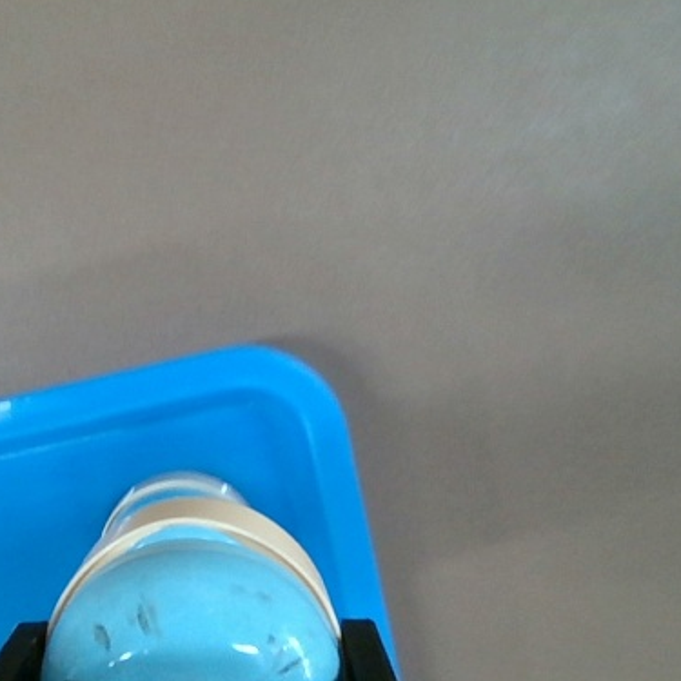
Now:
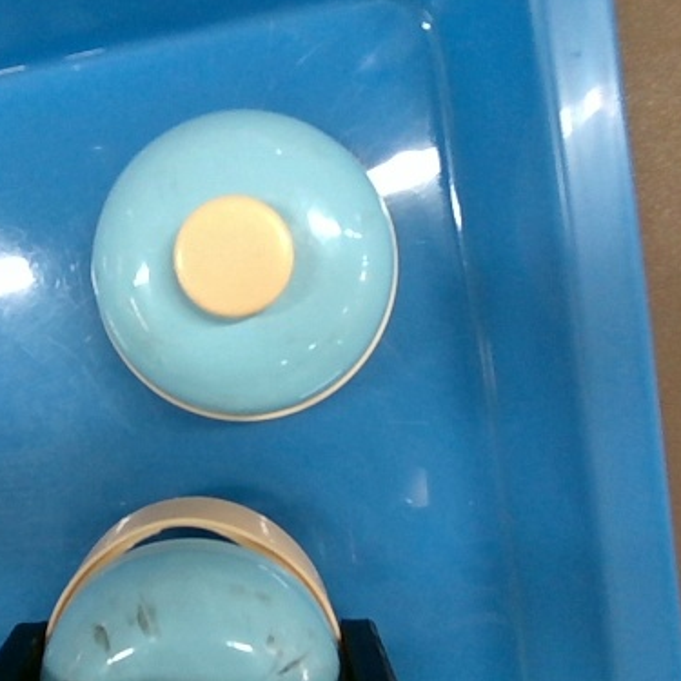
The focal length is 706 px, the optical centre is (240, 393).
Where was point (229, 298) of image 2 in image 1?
hidden
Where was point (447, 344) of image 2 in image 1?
hidden
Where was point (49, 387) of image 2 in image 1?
hidden
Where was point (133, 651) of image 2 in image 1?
moved
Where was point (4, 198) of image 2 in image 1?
[40, 514]
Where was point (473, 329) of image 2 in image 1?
hidden
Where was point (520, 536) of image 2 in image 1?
out of view
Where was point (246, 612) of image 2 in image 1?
moved
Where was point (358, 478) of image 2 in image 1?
hidden
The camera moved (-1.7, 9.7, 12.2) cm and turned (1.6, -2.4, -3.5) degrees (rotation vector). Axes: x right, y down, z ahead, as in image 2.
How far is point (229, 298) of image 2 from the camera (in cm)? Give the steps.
Same point in image 1: hidden, so can't triangulate
Estimated depth ≈ 11.6 cm
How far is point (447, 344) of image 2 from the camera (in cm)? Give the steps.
Same point in image 1: hidden, so can't triangulate
Estimated depth ≈ 15.7 cm
